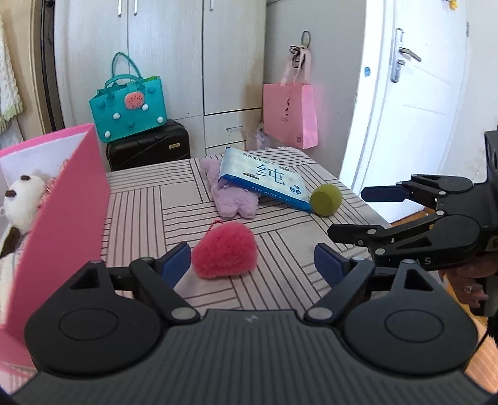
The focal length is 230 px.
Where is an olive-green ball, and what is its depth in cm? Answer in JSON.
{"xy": [325, 199], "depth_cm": 27.8}
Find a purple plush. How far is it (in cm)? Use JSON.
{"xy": [232, 199], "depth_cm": 27.4}
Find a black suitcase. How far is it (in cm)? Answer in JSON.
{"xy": [149, 150], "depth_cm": 85.2}
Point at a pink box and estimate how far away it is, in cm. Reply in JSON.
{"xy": [62, 202], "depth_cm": 13.9}
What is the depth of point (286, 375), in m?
0.036
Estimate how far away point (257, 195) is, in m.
0.289
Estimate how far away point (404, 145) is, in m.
0.893
